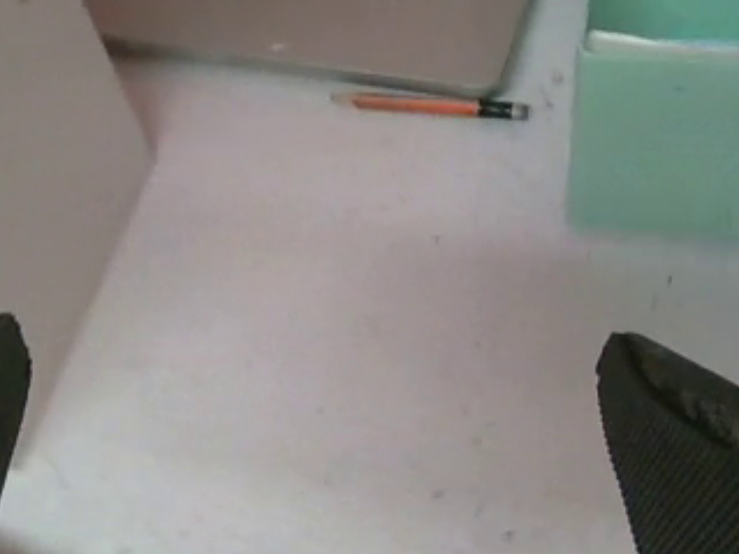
Which is farther from the spot the photo was taken from, the spot at pixel x=140, y=467 or the pencil near x=429, y=105? Format: JSON
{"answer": "pencil near x=429, y=105"}

Which is farther from the spot the photo was taken from, the spot at pixel x=232, y=161 or the spot at pixel x=75, y=165? Format: JSON
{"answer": "spot at pixel x=232, y=161"}

Which is farther from the spot the photo was taken from, the spot at pixel x=325, y=536 or the spot at pixel x=332, y=154? Format: JSON
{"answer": "spot at pixel x=332, y=154"}

What is the distance between the camera and the spot at pixel x=418, y=283, in cm? Format: JSON
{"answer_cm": 34.6}

